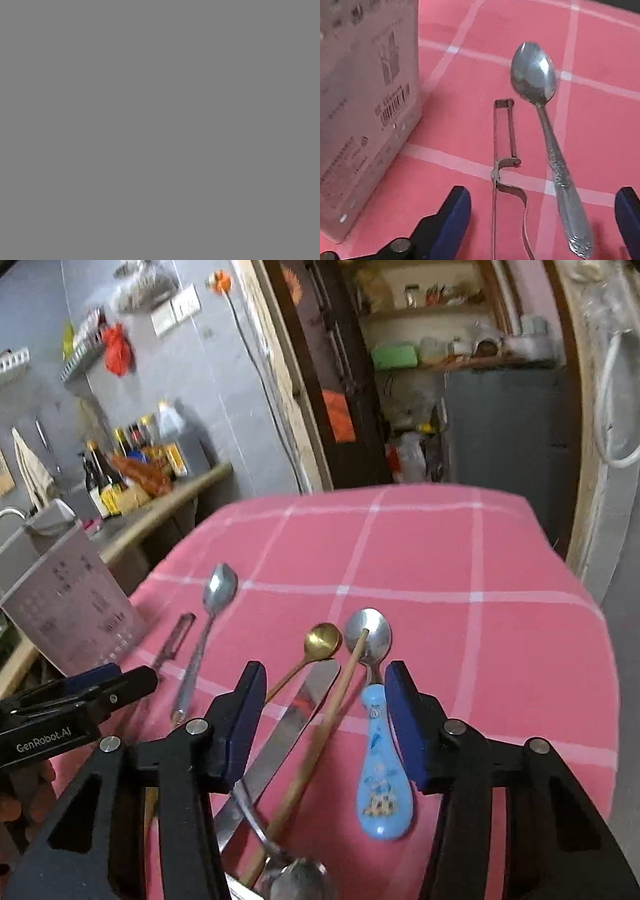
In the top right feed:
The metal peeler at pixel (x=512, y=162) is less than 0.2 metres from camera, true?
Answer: Yes.
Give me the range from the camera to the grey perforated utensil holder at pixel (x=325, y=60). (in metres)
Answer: I'd estimate 0.082 metres.
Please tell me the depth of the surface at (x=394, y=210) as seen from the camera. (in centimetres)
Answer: It's 14.7 centimetres away.
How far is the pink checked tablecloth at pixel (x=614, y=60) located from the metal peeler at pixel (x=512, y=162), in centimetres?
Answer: About 15.5 centimetres apart.
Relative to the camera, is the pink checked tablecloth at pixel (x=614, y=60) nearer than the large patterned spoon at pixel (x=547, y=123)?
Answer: No.
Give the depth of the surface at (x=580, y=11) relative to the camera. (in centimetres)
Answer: About 27.6 centimetres.
